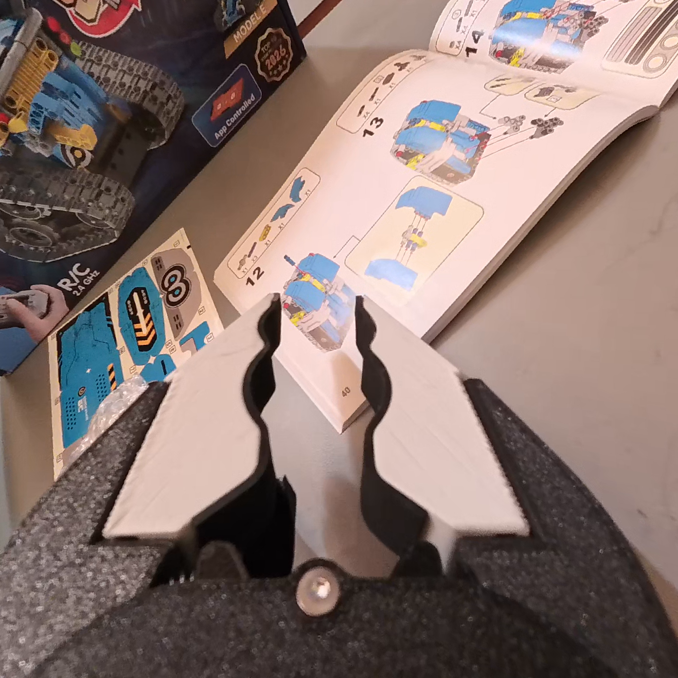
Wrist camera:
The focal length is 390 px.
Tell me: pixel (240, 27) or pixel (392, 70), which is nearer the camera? pixel (392, 70)
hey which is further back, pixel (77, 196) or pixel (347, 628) pixel (77, 196)
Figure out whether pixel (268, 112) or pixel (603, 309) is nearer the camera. pixel (603, 309)
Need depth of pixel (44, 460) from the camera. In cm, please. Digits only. 22.9
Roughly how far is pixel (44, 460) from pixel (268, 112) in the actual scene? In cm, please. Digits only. 27.0
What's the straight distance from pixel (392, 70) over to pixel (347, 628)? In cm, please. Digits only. 24.1
